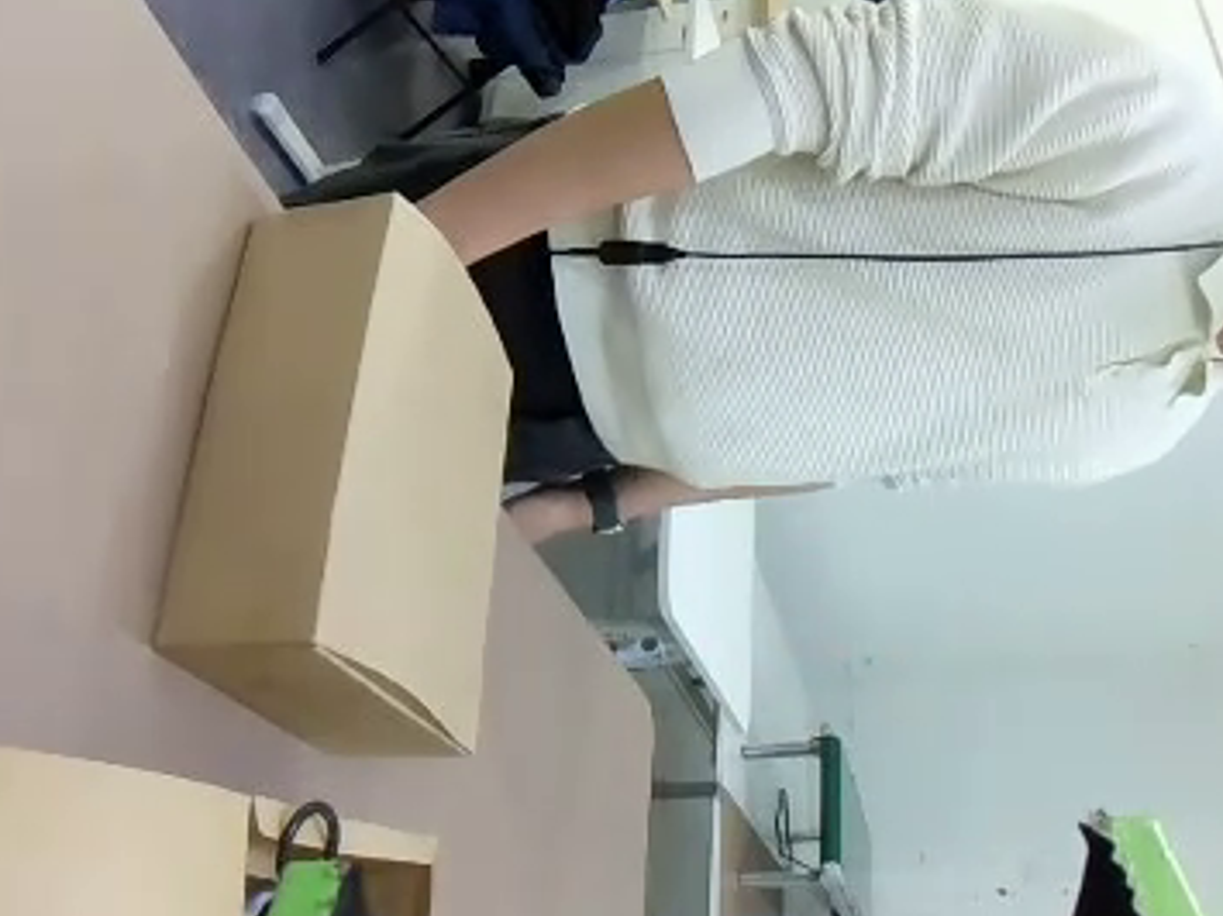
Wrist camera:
- Length of the cardboard box @ (332, 566)?
A. 11 in
B. 8 in
- A. 11 in
- distance camera the cardboard box @ (332, 566)
A. 21 in
B. 45 in
C. 99 in
D. 217 in
- A. 21 in
